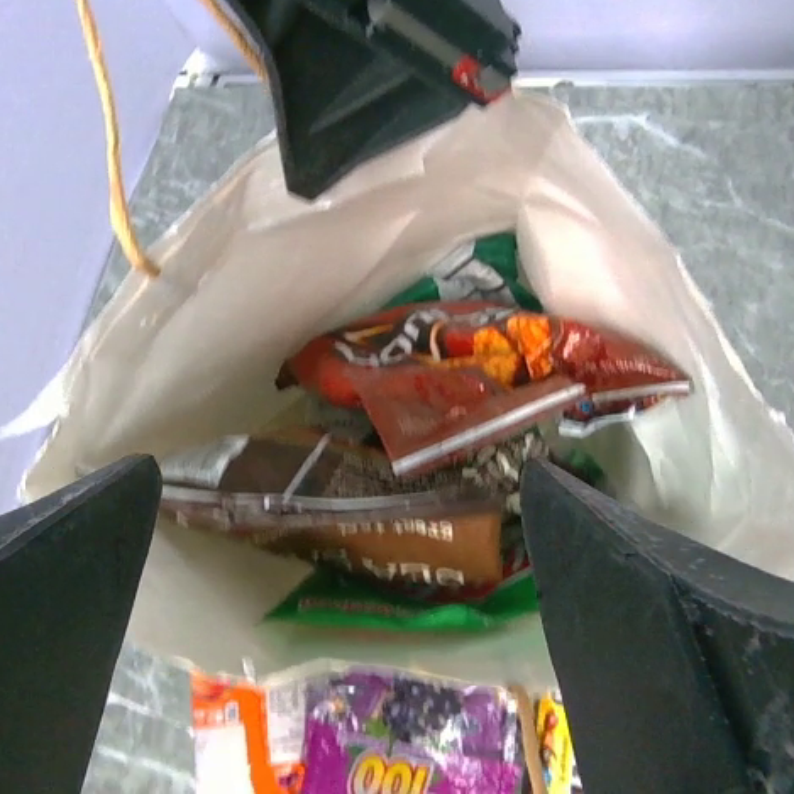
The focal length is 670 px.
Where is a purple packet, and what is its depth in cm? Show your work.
Pixel: (386, 730)
Opposite edges: (307, 730), (517, 730)
Size in the image = 517 - 307 = 210 px
Actual size ≈ 13.4 cm
Depth = focal length · actual size / size in the image = 670 · 13.4 / 210 = 42.8 cm
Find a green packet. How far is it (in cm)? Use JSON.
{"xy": [479, 270], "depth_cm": 47.9}
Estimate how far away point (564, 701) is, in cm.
11.7
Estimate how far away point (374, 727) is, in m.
0.424
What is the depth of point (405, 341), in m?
0.380
